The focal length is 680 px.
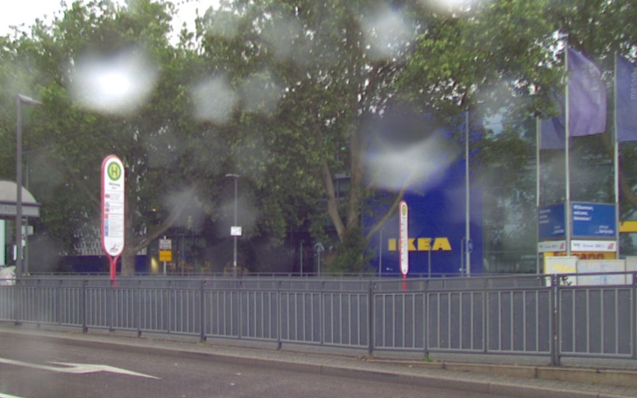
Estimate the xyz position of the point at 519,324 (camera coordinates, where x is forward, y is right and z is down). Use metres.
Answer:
(7.79, 2.16, 1.34)

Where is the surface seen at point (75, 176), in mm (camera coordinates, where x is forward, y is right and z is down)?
(46426, -17140, -1624)

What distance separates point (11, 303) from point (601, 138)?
108 feet

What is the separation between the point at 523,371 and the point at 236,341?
4234 mm

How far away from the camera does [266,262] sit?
5925 centimetres

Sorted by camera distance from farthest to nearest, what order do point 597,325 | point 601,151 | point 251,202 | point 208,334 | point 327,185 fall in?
point 251,202 > point 601,151 > point 327,185 > point 208,334 > point 597,325

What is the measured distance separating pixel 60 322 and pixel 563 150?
32579mm

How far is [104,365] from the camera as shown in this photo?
11214 mm

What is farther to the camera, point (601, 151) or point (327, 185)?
point (601, 151)

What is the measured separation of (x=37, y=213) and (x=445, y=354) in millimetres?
10820

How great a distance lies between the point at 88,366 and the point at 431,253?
51.3 meters

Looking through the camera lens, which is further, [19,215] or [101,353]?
[19,215]

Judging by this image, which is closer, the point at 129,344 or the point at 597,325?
the point at 597,325

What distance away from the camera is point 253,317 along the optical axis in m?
9.60

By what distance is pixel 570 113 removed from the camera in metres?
31.7

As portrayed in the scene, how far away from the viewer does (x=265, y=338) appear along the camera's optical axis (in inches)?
374

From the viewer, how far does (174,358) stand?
9.53 m

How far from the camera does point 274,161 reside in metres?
31.7

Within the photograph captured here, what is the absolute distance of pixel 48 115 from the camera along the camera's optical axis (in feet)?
134

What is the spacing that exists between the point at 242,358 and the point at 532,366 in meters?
3.51

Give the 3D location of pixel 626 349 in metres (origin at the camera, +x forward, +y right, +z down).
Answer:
(7.27, 3.02, 1.48)

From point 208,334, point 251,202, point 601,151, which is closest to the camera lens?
point 208,334

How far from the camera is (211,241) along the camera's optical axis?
59094 mm
